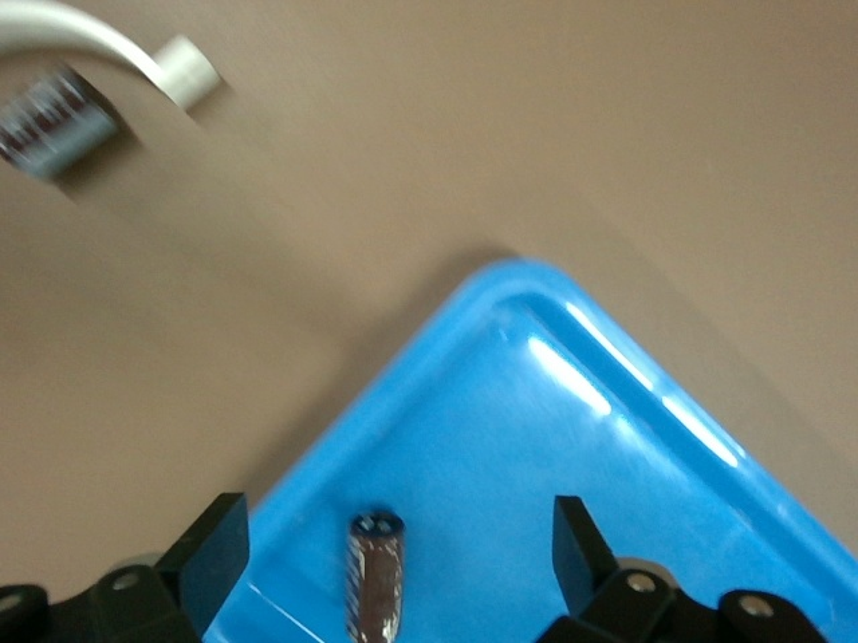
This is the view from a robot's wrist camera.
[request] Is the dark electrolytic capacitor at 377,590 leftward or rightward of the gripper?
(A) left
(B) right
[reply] (A) left
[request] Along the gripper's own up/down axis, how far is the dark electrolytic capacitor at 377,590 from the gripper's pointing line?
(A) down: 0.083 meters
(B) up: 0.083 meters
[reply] (A) down: 0.083 meters
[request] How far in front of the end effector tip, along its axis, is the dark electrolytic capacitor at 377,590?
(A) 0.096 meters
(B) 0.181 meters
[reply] (A) 0.096 meters
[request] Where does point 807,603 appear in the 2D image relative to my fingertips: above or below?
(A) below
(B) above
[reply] (A) below
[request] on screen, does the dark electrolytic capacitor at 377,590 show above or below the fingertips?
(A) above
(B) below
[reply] (B) below
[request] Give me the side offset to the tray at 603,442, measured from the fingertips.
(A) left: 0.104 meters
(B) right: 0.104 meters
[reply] (B) right: 0.104 meters
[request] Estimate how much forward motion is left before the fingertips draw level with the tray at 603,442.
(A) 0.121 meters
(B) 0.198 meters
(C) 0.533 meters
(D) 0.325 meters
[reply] (A) 0.121 meters
